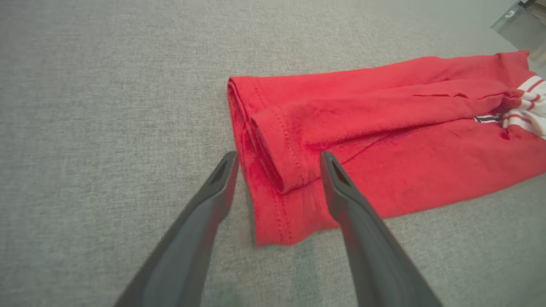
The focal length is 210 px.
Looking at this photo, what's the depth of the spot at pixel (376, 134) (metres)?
About 0.145 metres.
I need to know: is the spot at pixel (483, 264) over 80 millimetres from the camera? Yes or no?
Yes.
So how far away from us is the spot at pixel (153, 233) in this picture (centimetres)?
About 10.7 centimetres.
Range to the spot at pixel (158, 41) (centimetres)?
About 16.7 centimetres.
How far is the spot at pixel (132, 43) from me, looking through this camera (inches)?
About 6.4 inches.
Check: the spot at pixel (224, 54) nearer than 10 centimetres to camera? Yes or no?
No.
